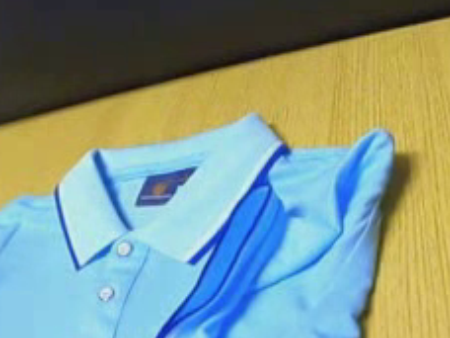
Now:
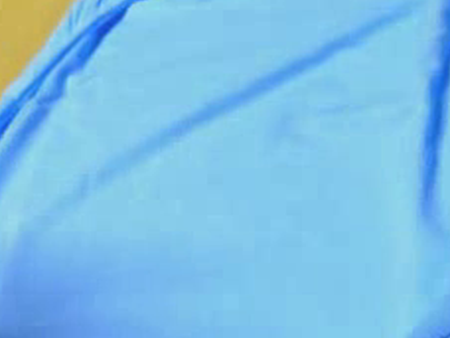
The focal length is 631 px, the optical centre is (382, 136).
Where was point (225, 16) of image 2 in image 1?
out of view
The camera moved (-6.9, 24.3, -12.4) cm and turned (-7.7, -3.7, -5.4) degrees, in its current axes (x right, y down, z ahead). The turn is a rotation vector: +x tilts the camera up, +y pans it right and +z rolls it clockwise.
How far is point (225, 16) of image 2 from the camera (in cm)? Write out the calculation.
Same point in image 1: out of view, so can't triangulate
Depth by eye ≈ 37.1 cm
